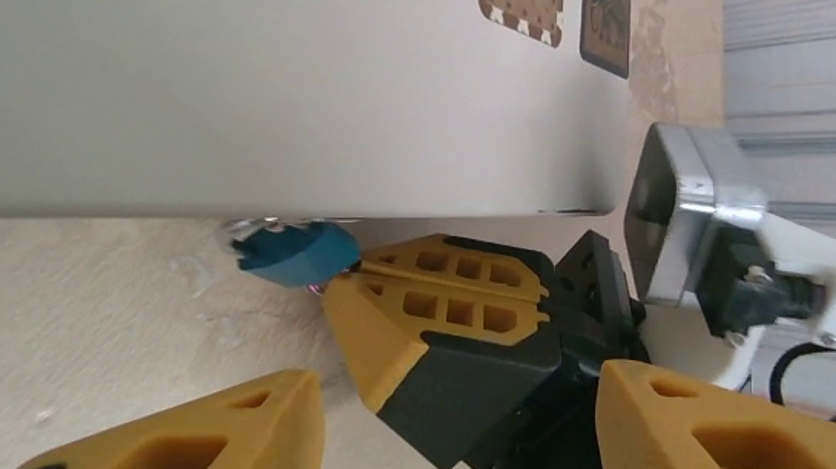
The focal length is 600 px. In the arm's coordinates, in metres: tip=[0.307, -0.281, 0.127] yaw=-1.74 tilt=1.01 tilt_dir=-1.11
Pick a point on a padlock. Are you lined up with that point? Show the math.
Padlock: pixel (290, 253)
Going straight down, the gripper lands at: (135, 312)
Gap right in the image ≈ 0.019 m
Gap up in the image ≈ 0.016 m
Image right, in the arm's axes = (cos(yaw), sin(yaw)) = (cos(-1.74), sin(-1.74)) = (-0.168, -0.986)
Image up, in the arm's axes = (-sin(yaw), cos(yaw)) = (0.986, -0.168)
Move = gap right × image right + gap up × image up = 0.019 × (-0.168, -0.986) + 0.016 × (0.986, -0.168) = (0.013, -0.021) m
New position = tip + move = (0.307, -0.281) + (0.013, -0.021) = (0.320, -0.302) m
Distance to move = √(0.013² + (-0.021)²) = 0.025 m
Lined up (within 0.02 m)? 0.025 ≥ 0.02, so no
